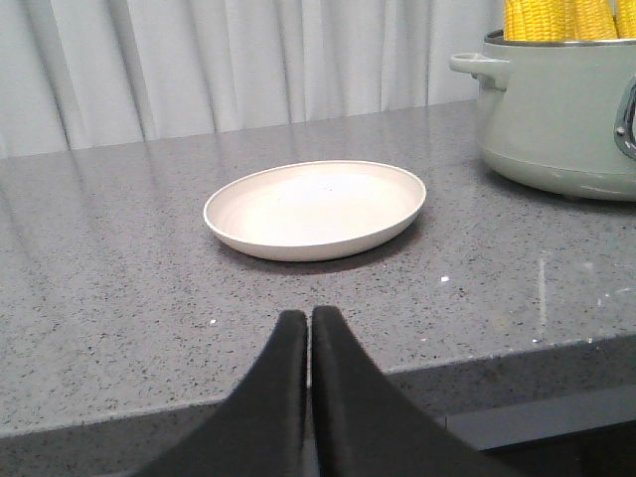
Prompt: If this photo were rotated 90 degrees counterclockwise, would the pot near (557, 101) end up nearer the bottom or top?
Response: top

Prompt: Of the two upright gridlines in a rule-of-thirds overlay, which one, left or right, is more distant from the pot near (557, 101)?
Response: left

